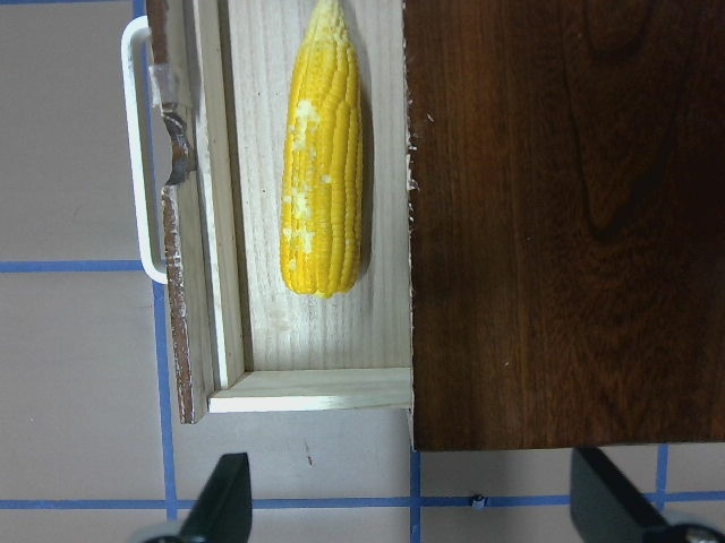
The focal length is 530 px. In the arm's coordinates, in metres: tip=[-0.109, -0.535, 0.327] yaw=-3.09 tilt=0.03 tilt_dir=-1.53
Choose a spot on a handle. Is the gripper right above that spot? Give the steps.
Handle: at (137, 33)
Going straight down, the gripper lands at: (385, 331)
Gap right in the picture ≈ -0.150 m
Gap up in the picture ≈ 0.196 m
Picture right, in the arm's axes = (cos(yaw), sin(yaw)) = (cos(-3.09), sin(-3.09)) = (-0.999, -0.052)
Picture up, in the arm's axes = (-sin(yaw), cos(yaw)) = (0.052, -0.999)
Move = gap right * picture right + gap up * picture up = -0.150 * (-0.999, -0.052) + 0.196 * (0.052, -0.999) = (0.160, -0.188) m
New position = tip + move = (-0.109, -0.535) + (0.160, -0.188) = (0.051, -0.723) m
Length of the move = sqrt(0.160^2 + (-0.188)^2) = 0.247 m
Lined up (within 0.02 m)? 0.247 >= 0.02, so no
